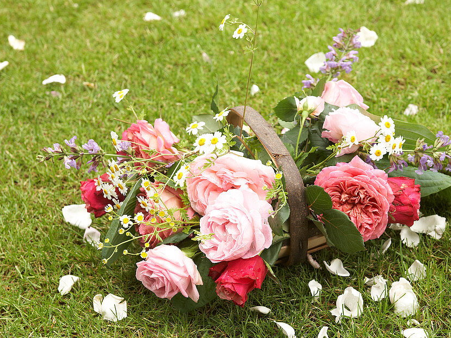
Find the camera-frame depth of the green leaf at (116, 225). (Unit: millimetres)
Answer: 860 millimeters
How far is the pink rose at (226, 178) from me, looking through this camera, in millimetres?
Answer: 810 millimeters
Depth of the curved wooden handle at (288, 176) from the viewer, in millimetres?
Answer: 814 millimeters
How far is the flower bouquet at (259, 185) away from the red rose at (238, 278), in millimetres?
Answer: 106 millimeters
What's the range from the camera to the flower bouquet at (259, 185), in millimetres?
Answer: 818 millimeters
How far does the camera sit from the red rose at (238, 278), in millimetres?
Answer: 790 millimeters
